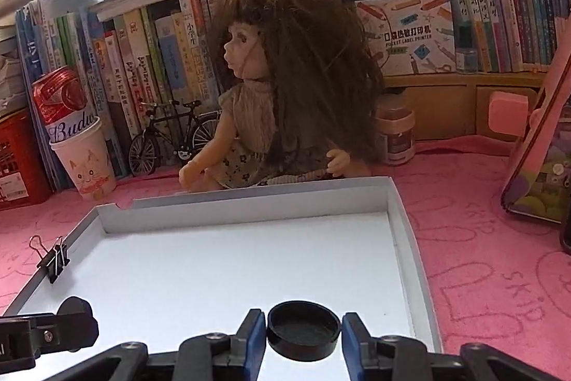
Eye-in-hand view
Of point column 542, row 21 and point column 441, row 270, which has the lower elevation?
point column 441, row 270
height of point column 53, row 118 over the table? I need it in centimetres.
12.7 cm
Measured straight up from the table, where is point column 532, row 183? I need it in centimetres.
3.8 cm
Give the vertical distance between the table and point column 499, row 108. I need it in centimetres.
8.7 cm
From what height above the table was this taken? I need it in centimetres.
18.7 cm
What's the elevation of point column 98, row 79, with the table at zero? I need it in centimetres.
14.8 cm
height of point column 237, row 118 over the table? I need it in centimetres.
7.6 cm
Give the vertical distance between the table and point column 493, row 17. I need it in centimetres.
16.4 cm
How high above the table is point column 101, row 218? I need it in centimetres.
2.2 cm
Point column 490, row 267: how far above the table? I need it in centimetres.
0.0 cm
